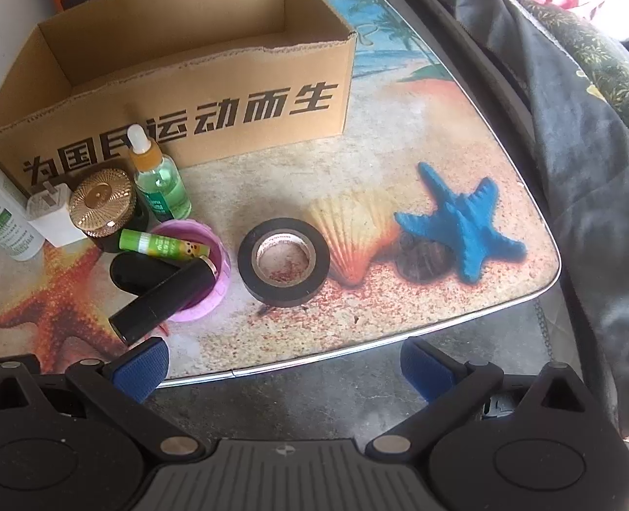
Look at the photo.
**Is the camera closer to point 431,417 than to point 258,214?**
Yes.

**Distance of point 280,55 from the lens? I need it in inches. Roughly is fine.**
9

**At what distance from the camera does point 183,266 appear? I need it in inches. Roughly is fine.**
10

